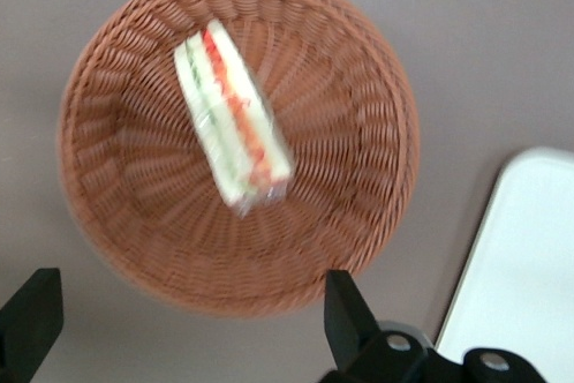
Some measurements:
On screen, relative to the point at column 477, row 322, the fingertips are higher.
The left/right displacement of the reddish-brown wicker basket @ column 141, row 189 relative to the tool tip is 3 inches left.
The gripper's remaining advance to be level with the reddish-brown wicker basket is 10 inches.
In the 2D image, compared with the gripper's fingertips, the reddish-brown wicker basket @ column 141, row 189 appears higher.
